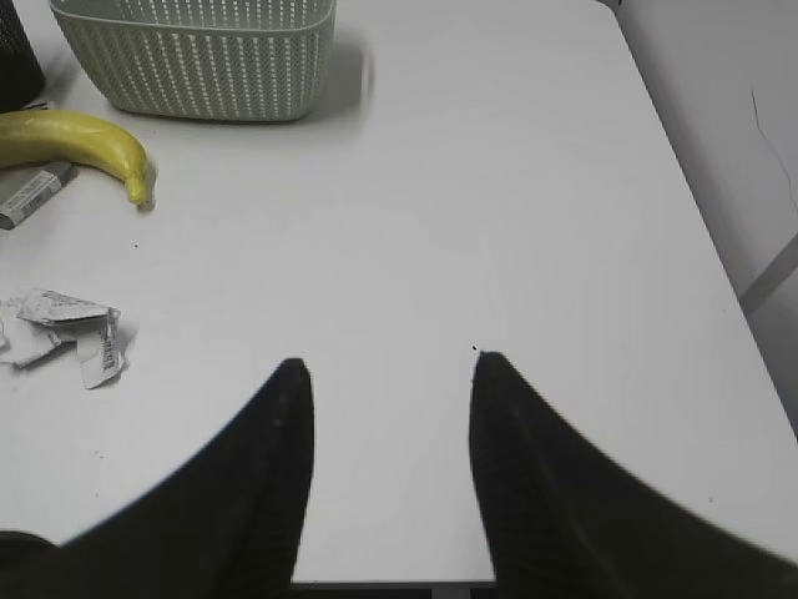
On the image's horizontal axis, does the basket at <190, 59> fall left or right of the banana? right
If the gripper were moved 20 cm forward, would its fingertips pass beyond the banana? no
